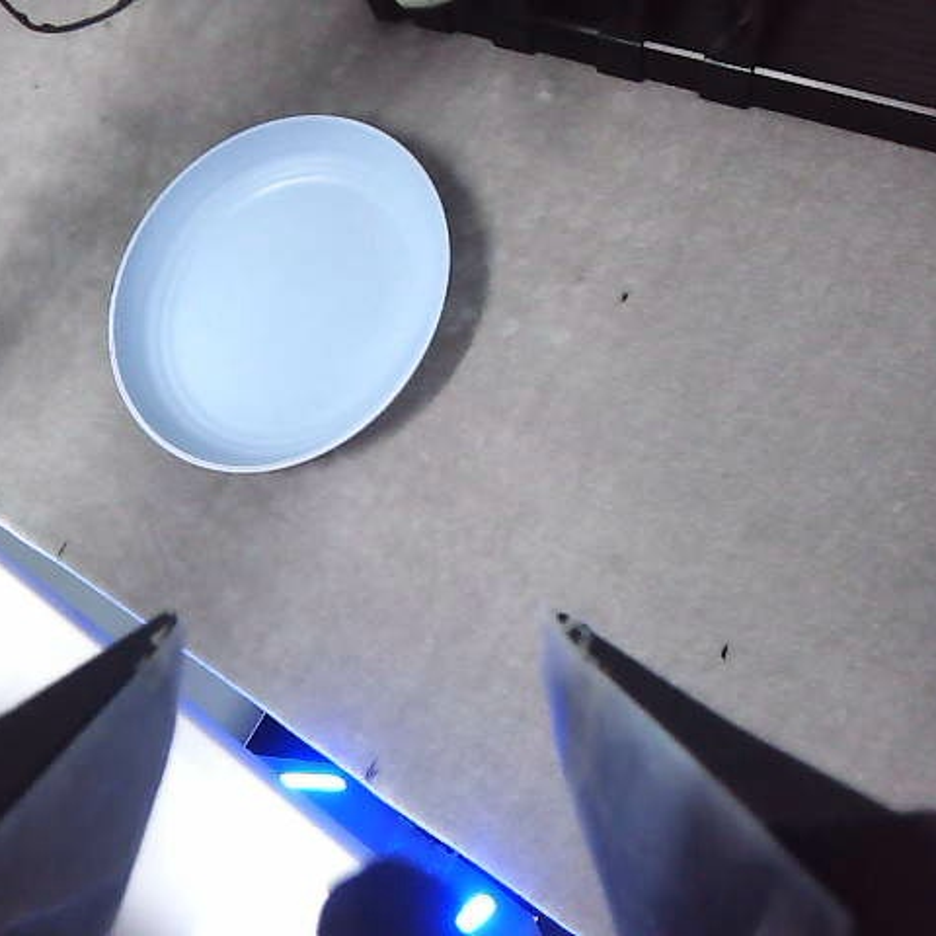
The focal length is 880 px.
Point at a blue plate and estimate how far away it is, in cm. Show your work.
Position in the image: (281, 289)
Opposite edges: (144, 430), (415, 158)
Span in pixels = sqrt((415 - 144)**2 + (430 - 158)**2) = 384 px
Actual span ~ 19.8 cm
Depth = focal length * actual span / span in pixels = 880 * 19.8 / 384 = 45.4 cm
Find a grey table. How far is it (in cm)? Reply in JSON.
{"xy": [677, 351], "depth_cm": 39.8}
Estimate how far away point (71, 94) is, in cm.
58.6
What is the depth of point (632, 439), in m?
0.397
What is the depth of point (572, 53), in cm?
45.0
